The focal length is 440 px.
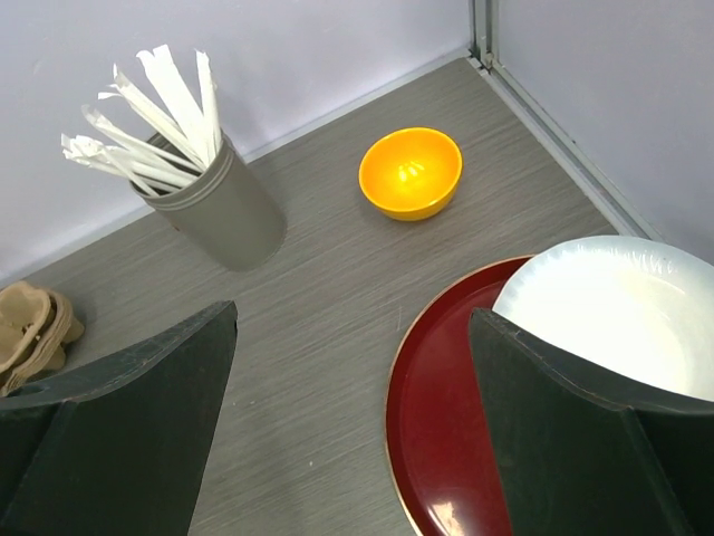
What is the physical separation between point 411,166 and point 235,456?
1.198 feet

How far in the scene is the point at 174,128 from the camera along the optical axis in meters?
0.450

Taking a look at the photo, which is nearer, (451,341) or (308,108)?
(451,341)

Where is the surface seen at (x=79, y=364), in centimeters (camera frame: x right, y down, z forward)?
(-35.0, 12.2, 54.2)

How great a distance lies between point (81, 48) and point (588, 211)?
57.6 centimetres

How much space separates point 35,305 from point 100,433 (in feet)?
1.853

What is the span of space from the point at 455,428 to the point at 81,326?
1.567 feet

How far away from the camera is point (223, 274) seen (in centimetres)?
54.5

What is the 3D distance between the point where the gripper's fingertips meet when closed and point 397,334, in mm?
307

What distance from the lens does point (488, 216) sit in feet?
1.586

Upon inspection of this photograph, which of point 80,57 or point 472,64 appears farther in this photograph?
point 472,64

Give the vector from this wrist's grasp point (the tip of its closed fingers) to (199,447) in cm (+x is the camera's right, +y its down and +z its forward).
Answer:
(-4.0, 3.1, -3.2)

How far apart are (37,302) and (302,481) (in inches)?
15.04

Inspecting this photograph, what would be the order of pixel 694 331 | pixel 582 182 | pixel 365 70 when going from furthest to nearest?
pixel 365 70 > pixel 582 182 > pixel 694 331

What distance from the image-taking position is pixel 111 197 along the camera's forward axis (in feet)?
2.089

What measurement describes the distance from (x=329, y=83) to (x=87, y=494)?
62.4 centimetres

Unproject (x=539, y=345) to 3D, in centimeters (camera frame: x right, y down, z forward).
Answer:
(4.4, 1.9, 10.6)

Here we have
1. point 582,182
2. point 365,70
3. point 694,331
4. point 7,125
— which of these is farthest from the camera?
point 365,70

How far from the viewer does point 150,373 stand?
0.293 feet

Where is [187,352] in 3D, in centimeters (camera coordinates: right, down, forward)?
(-4.3, 2.1, 10.9)

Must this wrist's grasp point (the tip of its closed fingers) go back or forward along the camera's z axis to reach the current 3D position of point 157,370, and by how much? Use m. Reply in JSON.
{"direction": "back", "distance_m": 0.057}

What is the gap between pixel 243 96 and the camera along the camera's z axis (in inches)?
23.20

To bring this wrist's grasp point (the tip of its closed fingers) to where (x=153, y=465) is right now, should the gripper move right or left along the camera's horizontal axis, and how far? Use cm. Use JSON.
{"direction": "left", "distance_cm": 4.1}

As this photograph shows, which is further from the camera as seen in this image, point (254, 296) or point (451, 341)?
point (254, 296)

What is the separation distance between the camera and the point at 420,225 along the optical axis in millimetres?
502

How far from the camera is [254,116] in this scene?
619 mm

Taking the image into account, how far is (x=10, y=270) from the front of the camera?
674 mm
